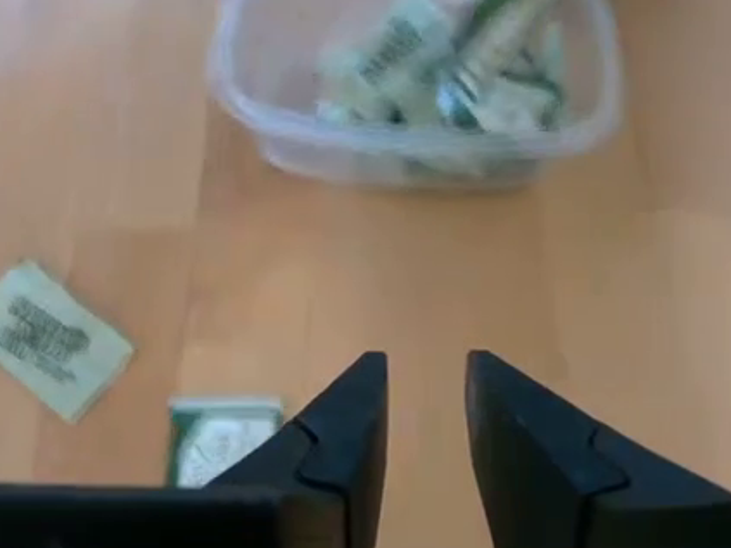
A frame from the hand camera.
The camera sees the point at <158, 47> at a depth of two hundred sixty-four millimetres.
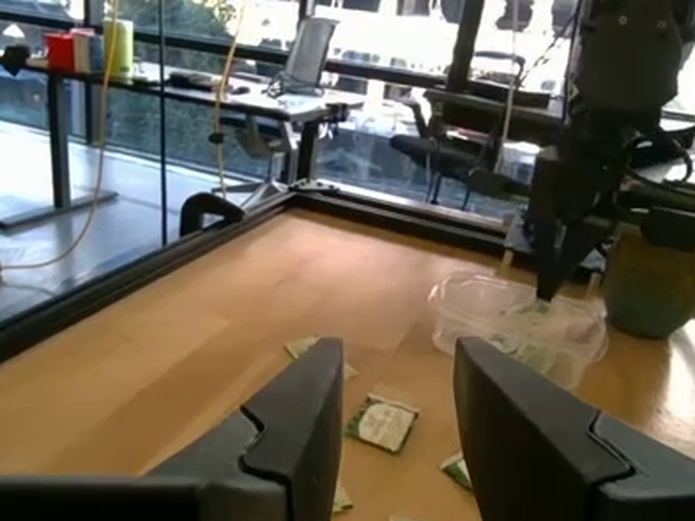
The camera sees the point at <186, 11> at a depth of three thousand one hundred sixty-four millimetres.
